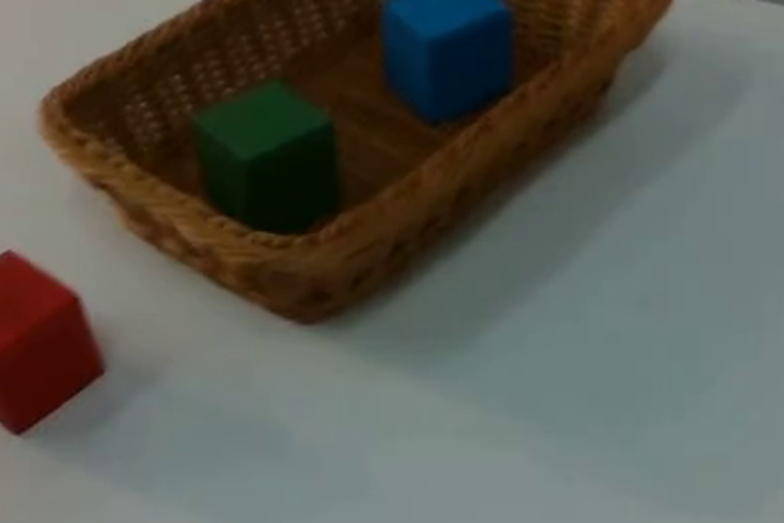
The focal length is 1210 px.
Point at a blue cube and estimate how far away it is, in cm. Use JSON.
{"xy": [447, 44], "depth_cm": 61.1}
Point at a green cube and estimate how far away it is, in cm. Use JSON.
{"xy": [268, 154], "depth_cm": 54.8}
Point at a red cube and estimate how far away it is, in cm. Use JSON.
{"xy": [10, 338], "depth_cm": 50.0}
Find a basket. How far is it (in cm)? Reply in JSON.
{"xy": [316, 274], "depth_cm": 50.3}
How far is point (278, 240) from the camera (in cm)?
50.0
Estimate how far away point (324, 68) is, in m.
0.68
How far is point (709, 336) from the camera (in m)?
0.54
